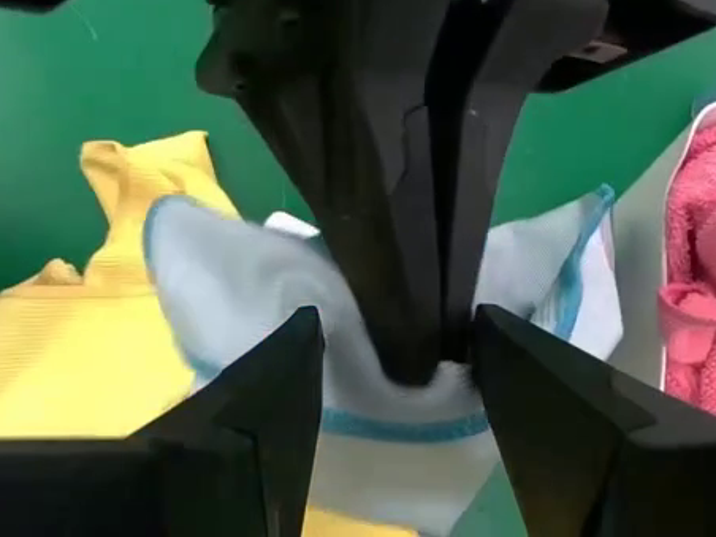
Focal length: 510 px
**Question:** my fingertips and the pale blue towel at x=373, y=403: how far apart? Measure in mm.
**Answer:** 17 mm

